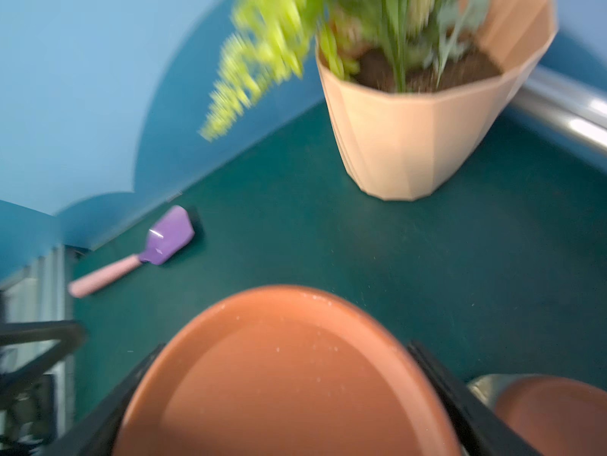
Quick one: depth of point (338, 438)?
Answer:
Somewhere near 64 mm.
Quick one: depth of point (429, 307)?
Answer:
Somewhere near 309 mm.
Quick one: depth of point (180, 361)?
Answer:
Somewhere near 70 mm.
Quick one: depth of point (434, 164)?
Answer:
Somewhere near 281 mm.
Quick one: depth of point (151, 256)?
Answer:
Somewhere near 396 mm.
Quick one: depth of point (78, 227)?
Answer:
Somewhere near 436 mm.
